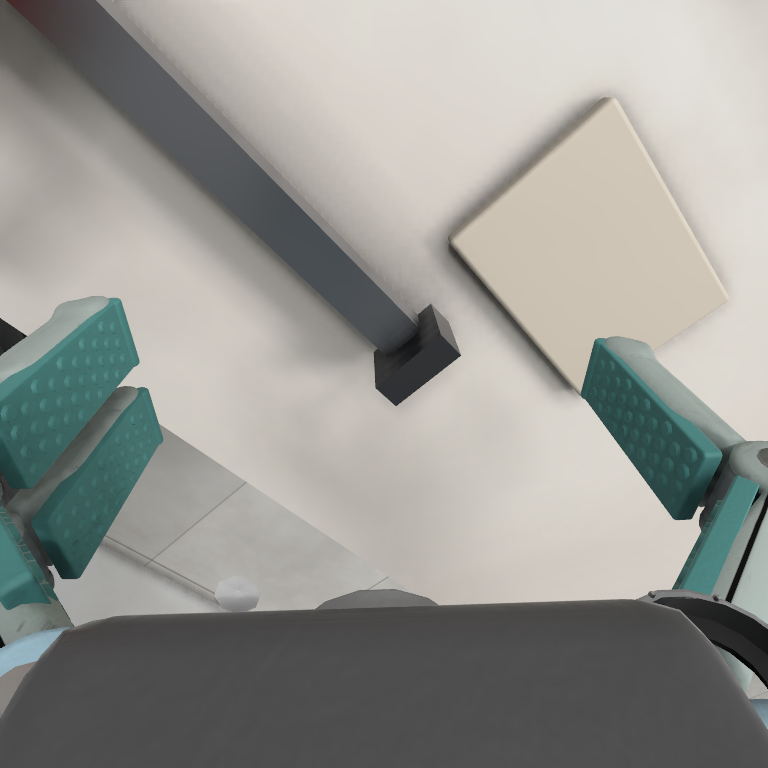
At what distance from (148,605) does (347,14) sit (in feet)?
5.520

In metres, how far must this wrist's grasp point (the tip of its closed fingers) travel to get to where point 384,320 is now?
0.124

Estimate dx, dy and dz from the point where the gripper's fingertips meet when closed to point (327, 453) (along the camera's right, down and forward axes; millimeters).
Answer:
(-36, 54, 214)

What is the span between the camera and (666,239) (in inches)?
10.29

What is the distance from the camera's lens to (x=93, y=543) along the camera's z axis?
0.107 m

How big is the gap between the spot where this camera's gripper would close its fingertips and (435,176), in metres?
0.162

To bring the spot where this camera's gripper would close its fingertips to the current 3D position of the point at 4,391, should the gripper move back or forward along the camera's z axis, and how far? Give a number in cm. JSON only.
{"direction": "back", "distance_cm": 5.0}

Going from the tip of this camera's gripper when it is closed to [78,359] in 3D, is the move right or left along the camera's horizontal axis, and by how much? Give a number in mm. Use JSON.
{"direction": "left", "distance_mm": 59}

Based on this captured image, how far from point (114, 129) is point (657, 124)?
0.269m

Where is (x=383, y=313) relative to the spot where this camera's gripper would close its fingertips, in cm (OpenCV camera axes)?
(0.4, -3.3, 11.9)

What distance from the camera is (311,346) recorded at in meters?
0.302

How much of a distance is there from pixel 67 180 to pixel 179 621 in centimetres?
29.4

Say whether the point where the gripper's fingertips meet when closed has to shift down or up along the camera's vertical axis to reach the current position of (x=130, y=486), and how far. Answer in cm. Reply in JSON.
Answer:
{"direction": "down", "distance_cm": 3.0}

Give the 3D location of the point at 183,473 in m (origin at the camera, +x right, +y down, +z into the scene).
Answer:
(-0.563, 0.251, 1.362)

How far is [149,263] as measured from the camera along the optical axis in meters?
0.271

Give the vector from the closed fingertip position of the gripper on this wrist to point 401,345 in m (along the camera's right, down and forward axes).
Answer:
(0.014, -0.017, 0.129)

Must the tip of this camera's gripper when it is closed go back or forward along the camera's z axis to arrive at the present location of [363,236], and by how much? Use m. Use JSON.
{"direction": "forward", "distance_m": 0.135}

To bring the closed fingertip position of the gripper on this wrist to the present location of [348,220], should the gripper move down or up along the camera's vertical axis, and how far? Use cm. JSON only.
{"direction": "up", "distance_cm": 8.5}

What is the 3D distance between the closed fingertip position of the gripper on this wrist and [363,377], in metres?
0.183

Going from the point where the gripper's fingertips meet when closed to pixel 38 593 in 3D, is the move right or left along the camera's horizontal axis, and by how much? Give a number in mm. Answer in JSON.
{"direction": "left", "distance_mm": 34}
